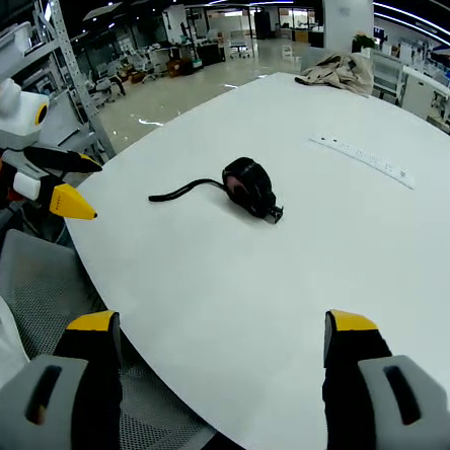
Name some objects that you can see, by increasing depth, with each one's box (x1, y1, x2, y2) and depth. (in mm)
1. black tape measure: [148, 157, 283, 223]; 321 mm
2. white ruler: [310, 136, 415, 190]; 384 mm
3. beige cloth: [295, 54, 373, 95]; 768 mm
4. cardboard box: [167, 60, 181, 78]; 3864 mm

